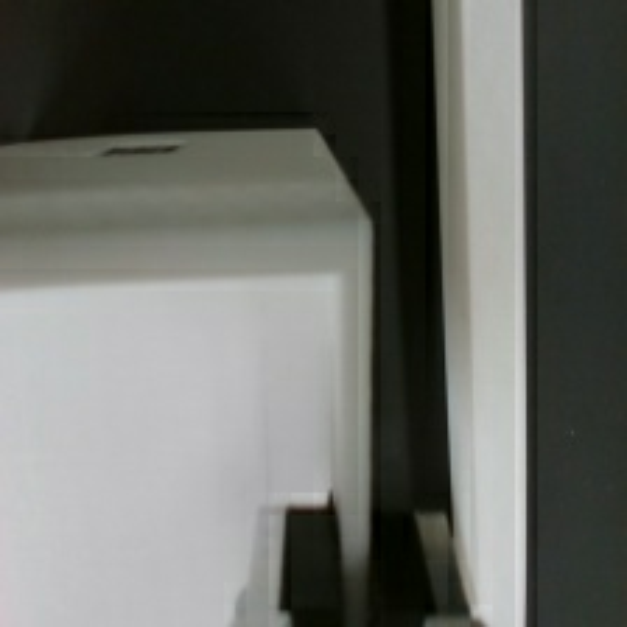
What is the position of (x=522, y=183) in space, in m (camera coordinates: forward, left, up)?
(0.157, -0.072, 0.025)

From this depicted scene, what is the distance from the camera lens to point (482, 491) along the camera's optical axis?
0.17 meters

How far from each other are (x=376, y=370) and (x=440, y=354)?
2.9 centimetres

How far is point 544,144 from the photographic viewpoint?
185mm

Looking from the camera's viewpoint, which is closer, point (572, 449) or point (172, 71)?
point (172, 71)

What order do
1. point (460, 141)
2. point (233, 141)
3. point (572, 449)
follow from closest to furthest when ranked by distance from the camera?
1. point (233, 141)
2. point (460, 141)
3. point (572, 449)

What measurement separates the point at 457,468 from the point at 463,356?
0.03 meters

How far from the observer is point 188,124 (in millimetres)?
174

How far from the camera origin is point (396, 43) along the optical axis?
17.5 cm

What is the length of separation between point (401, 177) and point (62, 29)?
134mm

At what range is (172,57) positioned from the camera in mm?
170

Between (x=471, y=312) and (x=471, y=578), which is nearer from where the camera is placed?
(x=471, y=312)

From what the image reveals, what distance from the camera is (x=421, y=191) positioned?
18.4cm

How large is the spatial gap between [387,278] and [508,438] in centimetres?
5.9

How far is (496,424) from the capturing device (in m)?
0.17

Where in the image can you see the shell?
[169, 334]

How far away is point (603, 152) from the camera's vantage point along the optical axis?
0.613 ft

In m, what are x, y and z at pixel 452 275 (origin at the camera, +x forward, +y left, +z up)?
(0.180, -0.055, 0.008)
